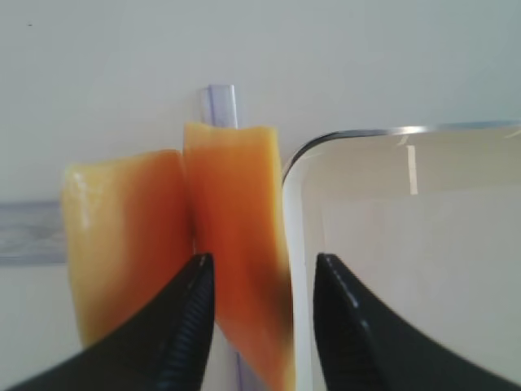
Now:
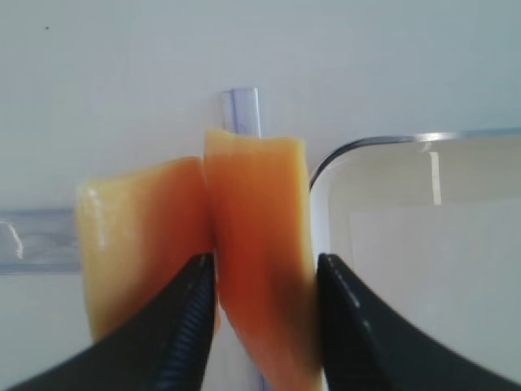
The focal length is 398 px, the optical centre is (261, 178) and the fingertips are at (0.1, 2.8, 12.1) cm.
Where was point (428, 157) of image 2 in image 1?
[404, 150]
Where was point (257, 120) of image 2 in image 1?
[234, 115]
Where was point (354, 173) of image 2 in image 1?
[327, 165]
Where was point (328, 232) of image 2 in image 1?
[302, 222]
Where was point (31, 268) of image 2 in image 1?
[12, 261]
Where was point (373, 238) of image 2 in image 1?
[345, 228]
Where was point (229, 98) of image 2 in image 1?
[207, 95]
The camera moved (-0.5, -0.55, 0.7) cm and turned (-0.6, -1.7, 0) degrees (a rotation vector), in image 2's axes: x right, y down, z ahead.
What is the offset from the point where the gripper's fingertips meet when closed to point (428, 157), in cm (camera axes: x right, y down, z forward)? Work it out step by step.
Match in image 1: (404, 150)
Lens distortion: small, but there's too little parallax to triangulate reliably
Depth ≈ 17.4 cm
Right of the camera = (x − centre x) × depth / focal length = (428 − 261) × 17.4 / 398 = 7.3 cm
Down from the camera = (y − centre y) × depth / focal length = (157 − 178) × 17.4 / 398 = -0.9 cm
Offset = (right, down, depth) − fingertips = (7.3, -0.9, 17.4) − (0.1, 2.8, 12.1) = (7.2, -3.7, 5.3) cm
Is that point where the fingertips would close? no
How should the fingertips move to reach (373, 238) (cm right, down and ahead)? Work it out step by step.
Match in image 1: (345, 228)
Lens distortion: small, but there's too little parallax to triangulate reliably
Depth ≈ 18.6 cm
Right of the camera = (x − centre x) × depth / focal length = (373 − 261) × 18.6 / 398 = 5.2 cm
Down from the camera = (y − centre y) × depth / focal length = (238 − 178) × 18.6 / 398 = 2.8 cm
Offset = (right, down, depth) − fingertips = (5.2, 2.8, 18.6) − (0.1, 2.8, 12.1) = (5.1, 0.0, 6.5) cm
Is that point where the fingertips would close? no
